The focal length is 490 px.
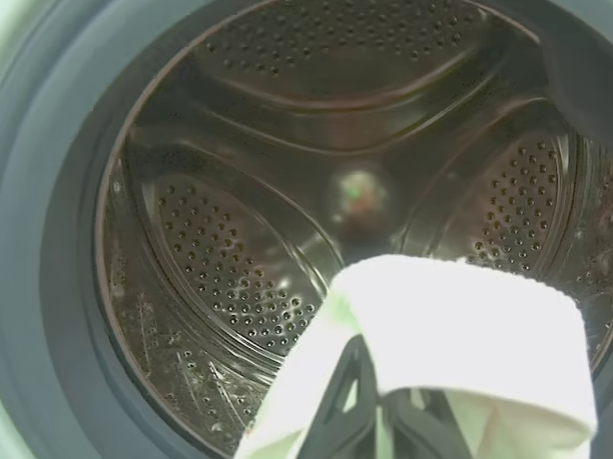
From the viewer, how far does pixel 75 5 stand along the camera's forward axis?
0.170 metres

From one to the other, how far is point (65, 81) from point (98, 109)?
0.013 m

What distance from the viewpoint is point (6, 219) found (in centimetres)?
19.2

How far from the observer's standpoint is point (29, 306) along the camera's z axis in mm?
205

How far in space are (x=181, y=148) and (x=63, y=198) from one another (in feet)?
0.996

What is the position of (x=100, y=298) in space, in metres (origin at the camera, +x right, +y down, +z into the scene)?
(-0.102, 0.035, 0.262)

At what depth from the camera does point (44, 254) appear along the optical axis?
0.662 feet

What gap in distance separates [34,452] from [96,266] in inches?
3.42

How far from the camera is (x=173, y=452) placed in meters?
0.278

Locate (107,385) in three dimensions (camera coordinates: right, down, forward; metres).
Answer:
(-0.099, 0.079, 0.257)

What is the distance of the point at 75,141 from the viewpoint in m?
0.188

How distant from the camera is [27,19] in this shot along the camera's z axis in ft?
0.570

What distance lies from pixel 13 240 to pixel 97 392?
90mm

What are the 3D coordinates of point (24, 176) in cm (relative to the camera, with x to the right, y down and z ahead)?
(-9.8, -1.8, 18.8)

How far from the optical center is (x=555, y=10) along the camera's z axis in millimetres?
162

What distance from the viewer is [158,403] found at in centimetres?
29.4
